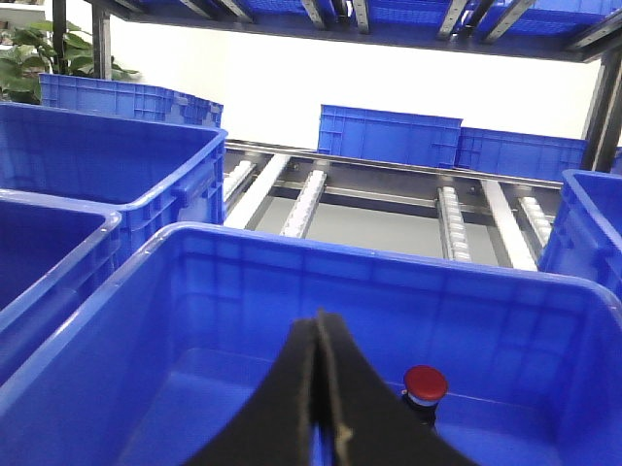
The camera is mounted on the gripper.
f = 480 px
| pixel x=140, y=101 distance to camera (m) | 1.579 |
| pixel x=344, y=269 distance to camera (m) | 0.475 |
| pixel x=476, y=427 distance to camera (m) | 0.486 |
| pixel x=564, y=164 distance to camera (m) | 1.743 |
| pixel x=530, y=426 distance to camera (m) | 0.491 |
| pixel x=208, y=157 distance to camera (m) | 0.708 |
